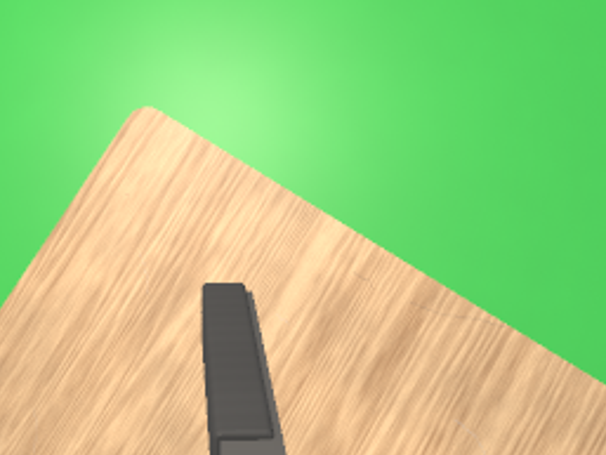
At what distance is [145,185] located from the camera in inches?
10.50

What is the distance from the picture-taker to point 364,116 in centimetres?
27.0

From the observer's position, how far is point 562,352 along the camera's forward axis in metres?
0.27

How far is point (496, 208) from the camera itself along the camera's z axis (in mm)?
268

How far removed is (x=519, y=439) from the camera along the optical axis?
26.3 cm
